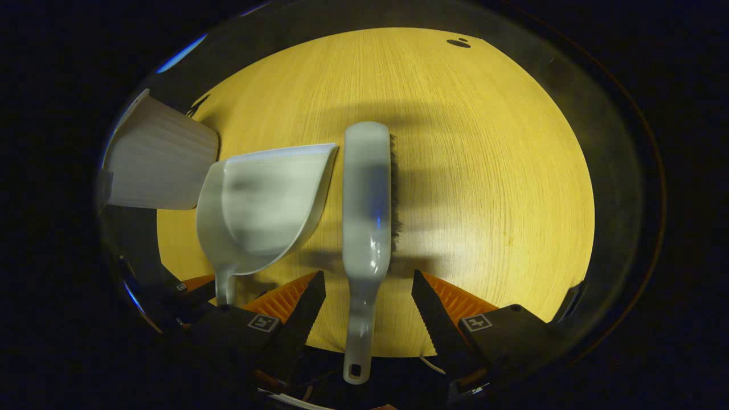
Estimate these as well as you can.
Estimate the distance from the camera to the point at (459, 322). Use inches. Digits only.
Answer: 2.4
